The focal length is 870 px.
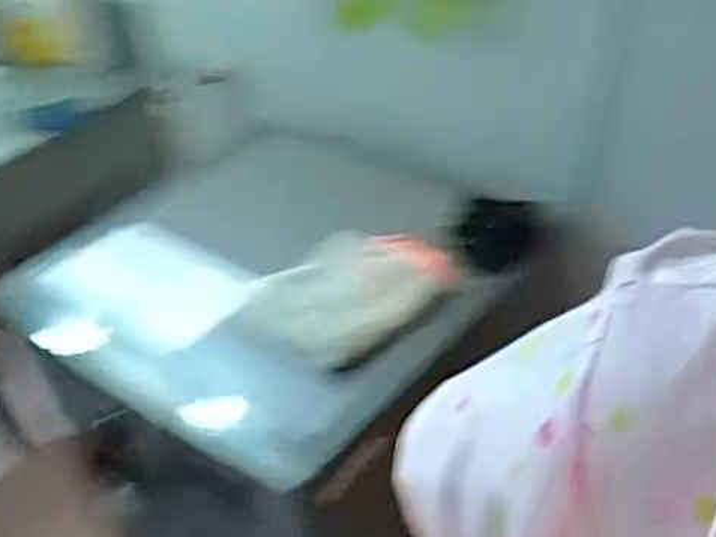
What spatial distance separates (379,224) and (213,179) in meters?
0.304

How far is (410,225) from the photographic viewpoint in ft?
5.063

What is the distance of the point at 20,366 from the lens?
1.715 meters

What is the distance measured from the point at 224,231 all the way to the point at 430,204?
36.3 cm

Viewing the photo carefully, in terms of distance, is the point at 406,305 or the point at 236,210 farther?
the point at 236,210

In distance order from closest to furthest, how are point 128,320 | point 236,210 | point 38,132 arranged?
point 128,320 < point 236,210 < point 38,132

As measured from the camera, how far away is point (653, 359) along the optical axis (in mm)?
218

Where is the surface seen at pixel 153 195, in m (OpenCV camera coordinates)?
(-0.315, -0.112, 1.352)

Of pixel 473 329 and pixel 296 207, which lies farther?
pixel 296 207

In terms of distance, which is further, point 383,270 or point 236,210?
point 236,210

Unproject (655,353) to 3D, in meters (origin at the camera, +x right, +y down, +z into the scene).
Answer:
(0.075, 0.021, 0.218)

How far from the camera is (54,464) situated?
1786 mm

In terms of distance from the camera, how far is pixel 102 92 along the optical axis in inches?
63.18

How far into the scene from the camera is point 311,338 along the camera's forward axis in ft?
3.246

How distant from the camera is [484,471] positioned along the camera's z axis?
0.904 ft

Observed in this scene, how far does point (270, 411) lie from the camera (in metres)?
0.940

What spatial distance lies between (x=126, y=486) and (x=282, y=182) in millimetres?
534

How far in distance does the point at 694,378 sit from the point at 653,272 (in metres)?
0.039

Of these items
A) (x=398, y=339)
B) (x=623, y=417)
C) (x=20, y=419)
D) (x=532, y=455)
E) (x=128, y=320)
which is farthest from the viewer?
(x=20, y=419)

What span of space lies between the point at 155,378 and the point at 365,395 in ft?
0.753

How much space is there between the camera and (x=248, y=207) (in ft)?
4.583

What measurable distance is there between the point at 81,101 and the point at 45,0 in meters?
0.187

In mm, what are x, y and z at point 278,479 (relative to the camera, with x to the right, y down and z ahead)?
(-80, 213, 880)
